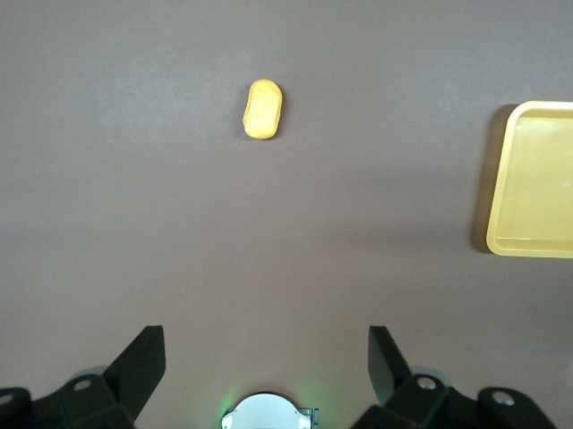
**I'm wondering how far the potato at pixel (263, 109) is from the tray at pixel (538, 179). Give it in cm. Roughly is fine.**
roughly 49 centimetres

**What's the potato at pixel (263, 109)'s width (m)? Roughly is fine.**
roughly 0.06 metres

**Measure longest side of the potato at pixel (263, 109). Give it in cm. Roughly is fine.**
roughly 9 centimetres

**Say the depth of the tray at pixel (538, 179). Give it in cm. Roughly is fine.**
roughly 60 centimetres

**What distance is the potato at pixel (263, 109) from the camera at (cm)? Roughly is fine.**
roughly 54 centimetres

